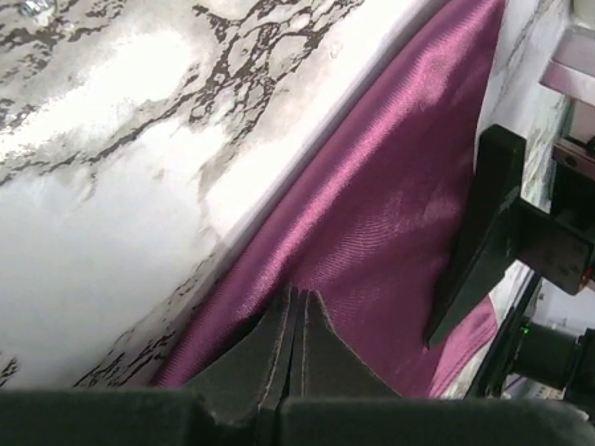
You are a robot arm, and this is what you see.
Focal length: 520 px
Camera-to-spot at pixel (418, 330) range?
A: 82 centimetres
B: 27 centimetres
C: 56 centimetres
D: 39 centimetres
B
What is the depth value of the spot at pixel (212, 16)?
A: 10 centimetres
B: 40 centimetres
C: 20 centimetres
A
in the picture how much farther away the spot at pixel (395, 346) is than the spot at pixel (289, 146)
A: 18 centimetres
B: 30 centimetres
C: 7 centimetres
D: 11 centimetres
D
